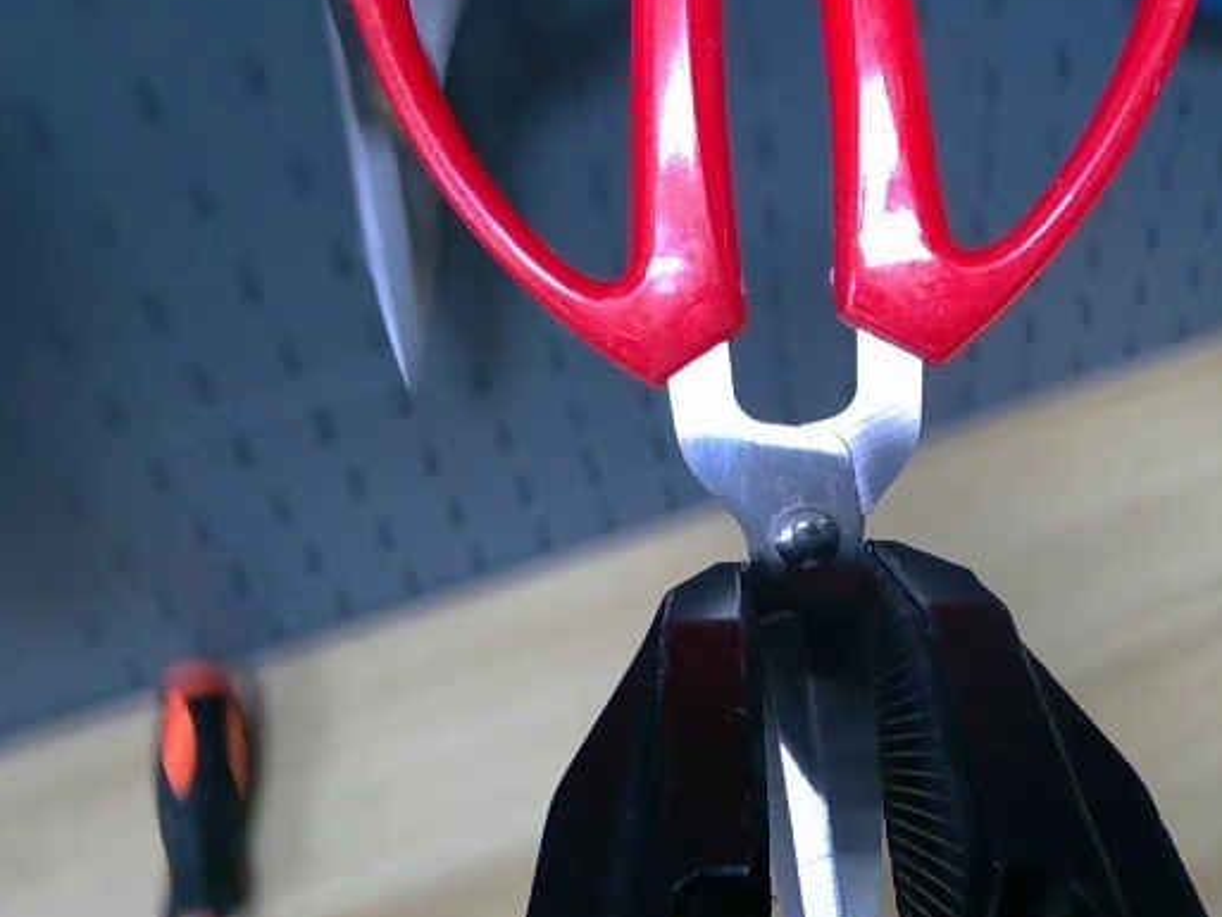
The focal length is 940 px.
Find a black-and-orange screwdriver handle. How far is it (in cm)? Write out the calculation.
Location: (206, 775)
Edge pixels: (158, 803), (248, 803)
Size in the image = 248 - 158 = 90 px
True size: about 2.4 cm
Distance = focal length * true size / size in the image = 940 * 2.4 / 90 = 25.1 cm
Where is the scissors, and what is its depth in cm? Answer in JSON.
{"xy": [830, 696], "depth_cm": 10.0}
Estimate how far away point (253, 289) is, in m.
0.250
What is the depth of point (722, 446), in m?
0.097
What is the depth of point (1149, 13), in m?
0.097
